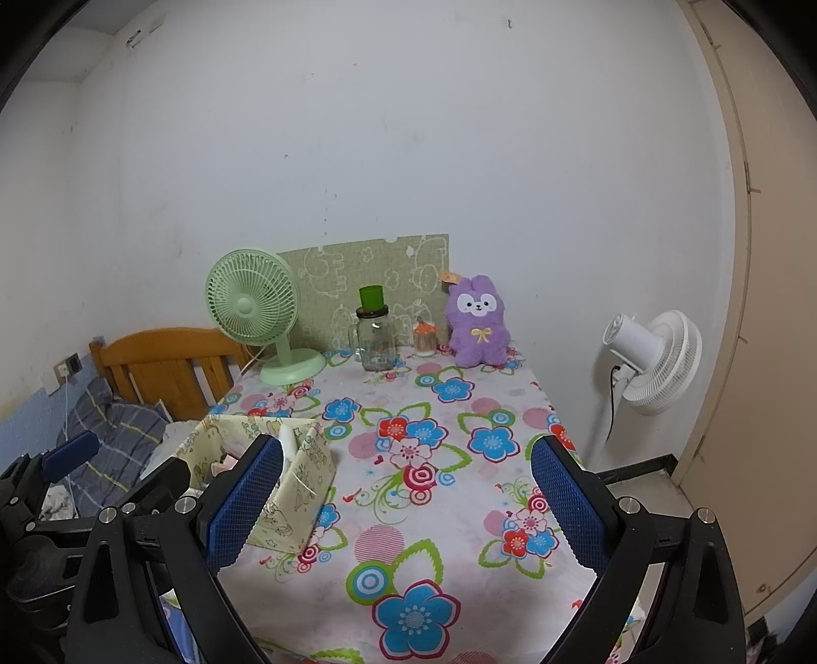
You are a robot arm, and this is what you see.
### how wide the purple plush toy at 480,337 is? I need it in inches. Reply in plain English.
The span of the purple plush toy at 480,337 from edge to edge is 4.8 in.

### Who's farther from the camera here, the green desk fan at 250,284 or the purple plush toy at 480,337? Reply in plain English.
Comparing how far the green desk fan at 250,284 and the purple plush toy at 480,337 are from the camera, the farther is the purple plush toy.

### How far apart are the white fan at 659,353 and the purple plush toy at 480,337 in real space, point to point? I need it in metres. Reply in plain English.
From the white fan at 659,353 to the purple plush toy at 480,337 it is 0.477 m.

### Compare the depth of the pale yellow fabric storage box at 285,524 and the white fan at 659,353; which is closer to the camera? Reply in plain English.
Between the pale yellow fabric storage box at 285,524 and the white fan at 659,353, the one more in the foreground is the pale yellow fabric storage box.

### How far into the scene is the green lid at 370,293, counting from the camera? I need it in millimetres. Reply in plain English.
The distance from the camera to the green lid at 370,293 is 666 mm.

